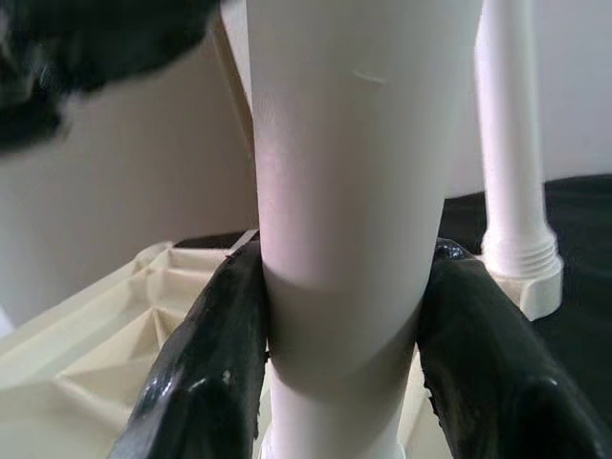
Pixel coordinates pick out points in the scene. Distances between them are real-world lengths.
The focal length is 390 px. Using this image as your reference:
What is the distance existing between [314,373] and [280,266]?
0.023m

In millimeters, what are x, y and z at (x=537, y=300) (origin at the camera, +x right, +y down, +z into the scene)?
(165, 54, 272)

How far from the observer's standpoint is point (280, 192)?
6.7 cm

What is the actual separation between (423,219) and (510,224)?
23.5 centimetres

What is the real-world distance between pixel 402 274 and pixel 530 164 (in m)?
0.237

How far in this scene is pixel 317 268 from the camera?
0.220 ft

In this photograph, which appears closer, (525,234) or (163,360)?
(163,360)

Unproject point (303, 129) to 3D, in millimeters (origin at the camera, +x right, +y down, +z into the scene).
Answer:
(0, -15, 61)

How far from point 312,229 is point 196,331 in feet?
0.082

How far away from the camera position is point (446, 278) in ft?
0.238

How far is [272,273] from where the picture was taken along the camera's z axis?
0.074 m

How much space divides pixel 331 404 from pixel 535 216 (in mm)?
244

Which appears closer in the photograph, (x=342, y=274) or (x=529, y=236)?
(x=342, y=274)

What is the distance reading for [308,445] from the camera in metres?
0.086

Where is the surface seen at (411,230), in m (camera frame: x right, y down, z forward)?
(0.018, 0.001, 0.067)

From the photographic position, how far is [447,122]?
2.52 inches

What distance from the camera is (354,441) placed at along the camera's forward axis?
0.084 metres

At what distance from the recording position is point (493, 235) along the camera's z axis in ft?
0.910

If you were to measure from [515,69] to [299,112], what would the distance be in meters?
0.241

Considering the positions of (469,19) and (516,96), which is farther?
(516,96)

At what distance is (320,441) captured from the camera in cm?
8.4
